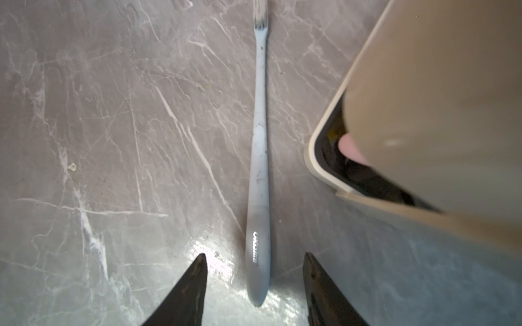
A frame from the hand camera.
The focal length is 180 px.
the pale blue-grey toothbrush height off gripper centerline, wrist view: 1.0 centimetres up
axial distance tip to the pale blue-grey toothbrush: 2.3 centimetres
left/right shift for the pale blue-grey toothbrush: 0.1 centimetres right
